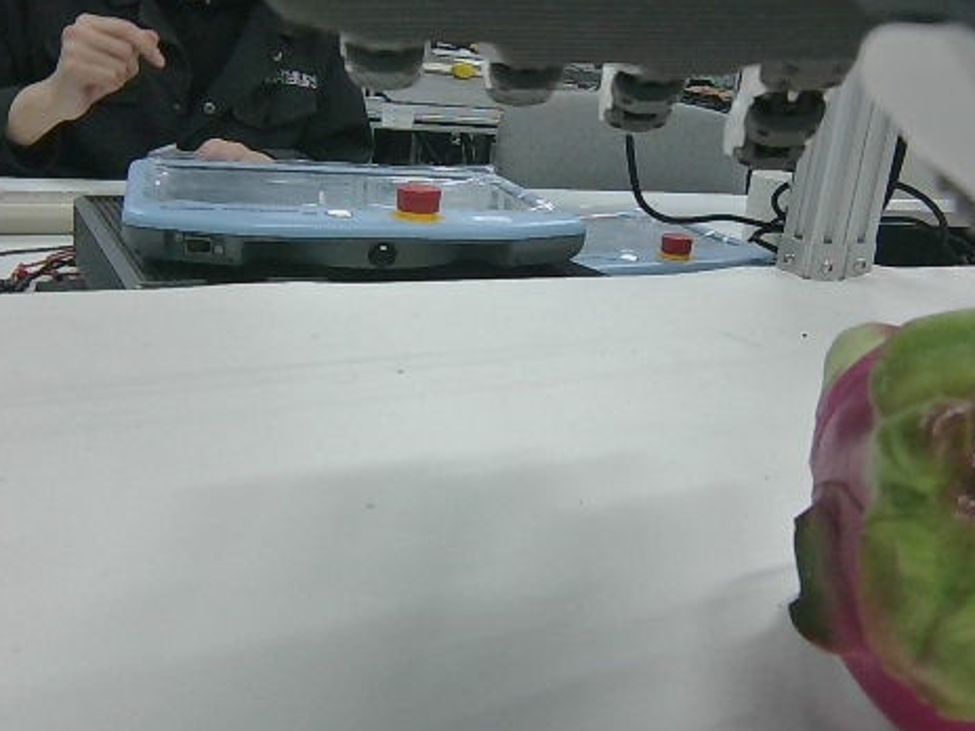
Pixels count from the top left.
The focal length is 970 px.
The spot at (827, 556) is 2 inches above the work surface.
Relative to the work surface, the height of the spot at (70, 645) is 0 inches.
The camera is 6 inches above the work surface.
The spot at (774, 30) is 6 inches above the work surface.
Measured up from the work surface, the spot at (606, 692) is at 0 inches.
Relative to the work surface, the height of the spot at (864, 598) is 2 inches.
